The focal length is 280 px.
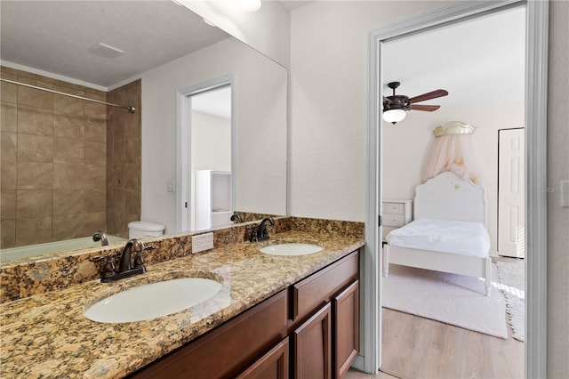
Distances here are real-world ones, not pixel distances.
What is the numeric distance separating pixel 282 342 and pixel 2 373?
0.79m

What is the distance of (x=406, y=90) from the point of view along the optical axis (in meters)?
3.96

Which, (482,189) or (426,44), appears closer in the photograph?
(426,44)

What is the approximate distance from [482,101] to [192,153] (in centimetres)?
498

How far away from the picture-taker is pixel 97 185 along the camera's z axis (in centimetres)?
105

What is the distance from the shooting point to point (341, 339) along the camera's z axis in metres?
1.55

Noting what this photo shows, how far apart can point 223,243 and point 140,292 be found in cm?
62

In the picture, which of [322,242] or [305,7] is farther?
[305,7]

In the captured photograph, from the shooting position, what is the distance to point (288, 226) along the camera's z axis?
7.02 ft

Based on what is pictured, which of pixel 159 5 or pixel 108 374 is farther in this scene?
pixel 159 5

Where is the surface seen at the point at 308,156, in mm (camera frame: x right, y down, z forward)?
(178, -252, 2086)

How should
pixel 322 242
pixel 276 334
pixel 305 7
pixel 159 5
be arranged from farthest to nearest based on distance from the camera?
pixel 305 7, pixel 322 242, pixel 159 5, pixel 276 334

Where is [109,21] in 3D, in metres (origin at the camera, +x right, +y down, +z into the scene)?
(-0.69, -0.66, 1.09)

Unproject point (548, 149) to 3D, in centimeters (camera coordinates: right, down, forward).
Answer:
(126, -19, 132)

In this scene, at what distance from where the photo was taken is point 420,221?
452cm

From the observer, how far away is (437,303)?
2787 mm

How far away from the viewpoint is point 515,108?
14.6 feet

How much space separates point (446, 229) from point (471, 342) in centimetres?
195

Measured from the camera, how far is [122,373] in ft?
1.80

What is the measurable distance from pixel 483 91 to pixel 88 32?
187 inches

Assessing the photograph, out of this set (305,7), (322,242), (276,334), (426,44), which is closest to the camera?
(276,334)

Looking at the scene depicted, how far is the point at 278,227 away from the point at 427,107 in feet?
9.16

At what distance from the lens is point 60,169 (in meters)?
0.95
